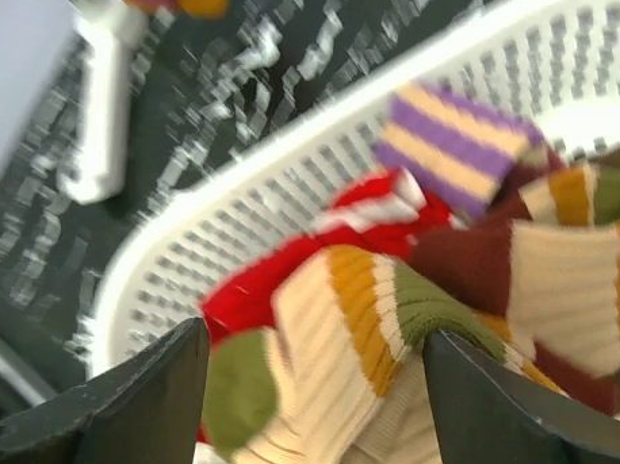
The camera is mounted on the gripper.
Query: Compute the depth of pixel x=613, y=98 in camera coordinates.
A. 45.6 cm
B. 28.9 cm
Result: B
Query: Need depth of pixel x=538, y=322 from the camera.
A. 17.2 cm
B. 26.4 cm
C. 62.0 cm
D. 40.5 cm
Result: A
Query: Work out which of pixel x=612, y=444 and pixel x=594, y=323 is closer to the camera.
A. pixel x=594, y=323
B. pixel x=612, y=444
Result: B
Query: Which object has the greater depth, pixel x=226, y=420 or pixel x=92, y=457?
A. pixel x=226, y=420
B. pixel x=92, y=457
Result: A
Query: Work out how far pixel x=559, y=110 is from the camera's viewpoint.
A. 30.1 cm
B. 61.6 cm
Result: A
